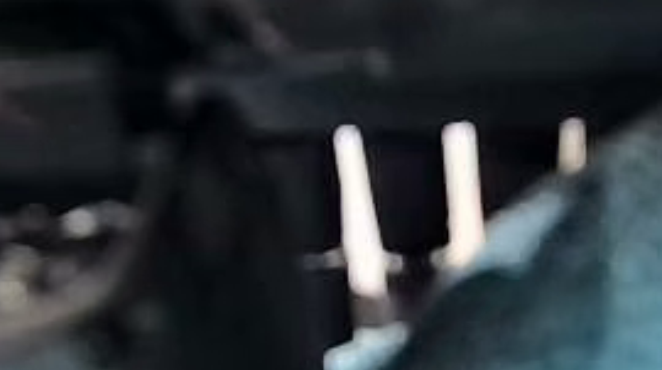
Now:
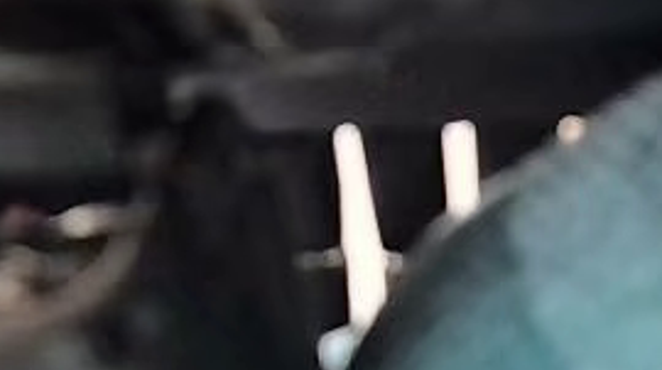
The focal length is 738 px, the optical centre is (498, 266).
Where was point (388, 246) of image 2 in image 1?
on the gripper
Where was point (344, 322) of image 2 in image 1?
on the gripper
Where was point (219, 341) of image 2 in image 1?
on the gripper
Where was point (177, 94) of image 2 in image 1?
on the gripper
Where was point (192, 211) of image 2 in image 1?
on the gripper
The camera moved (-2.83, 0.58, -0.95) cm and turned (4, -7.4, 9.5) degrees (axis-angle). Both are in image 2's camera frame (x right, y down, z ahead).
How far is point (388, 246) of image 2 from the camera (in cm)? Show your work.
Match in image 1: it moves with the camera, so can't triangulate
Estimated depth: about 10.7 cm
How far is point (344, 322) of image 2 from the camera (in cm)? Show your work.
Match in image 1: it moves with the camera, so can't triangulate
Estimated depth: about 9.0 cm
